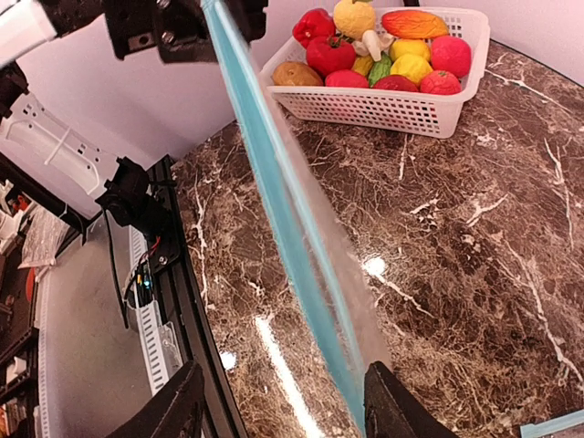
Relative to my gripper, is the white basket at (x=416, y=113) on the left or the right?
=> right
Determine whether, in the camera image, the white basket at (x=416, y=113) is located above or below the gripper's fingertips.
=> above
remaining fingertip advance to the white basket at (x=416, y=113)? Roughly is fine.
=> 13 in
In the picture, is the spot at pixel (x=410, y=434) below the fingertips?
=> yes
